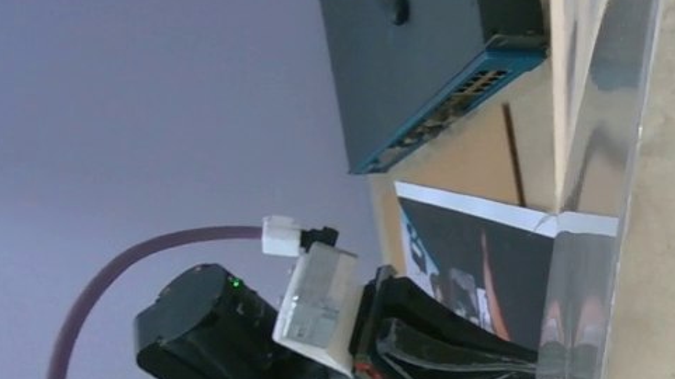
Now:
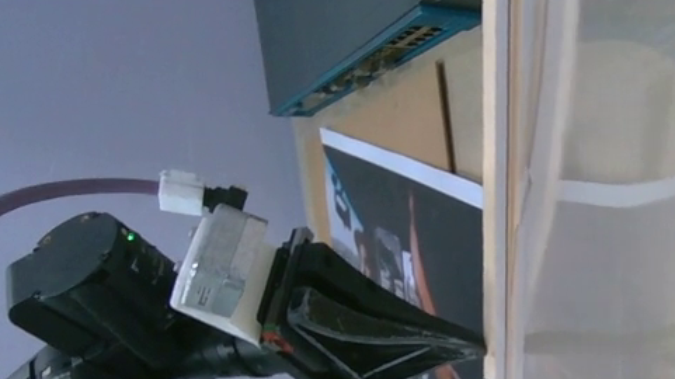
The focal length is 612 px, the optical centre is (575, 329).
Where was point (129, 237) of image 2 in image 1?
[235, 284]
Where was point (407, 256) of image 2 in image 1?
[482, 292]
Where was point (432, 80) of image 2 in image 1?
[499, 122]
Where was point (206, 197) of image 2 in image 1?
[303, 238]
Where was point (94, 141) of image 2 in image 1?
[198, 212]
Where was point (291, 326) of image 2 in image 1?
[380, 355]
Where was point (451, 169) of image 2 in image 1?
[520, 203]
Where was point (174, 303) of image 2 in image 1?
[277, 337]
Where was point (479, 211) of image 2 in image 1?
[550, 239]
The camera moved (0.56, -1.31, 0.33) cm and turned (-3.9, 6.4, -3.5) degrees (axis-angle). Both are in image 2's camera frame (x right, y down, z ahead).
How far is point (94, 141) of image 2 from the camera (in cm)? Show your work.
In image 1: (198, 212)
Lens distortion: too large to triangulate
Depth ≈ 72.2 cm
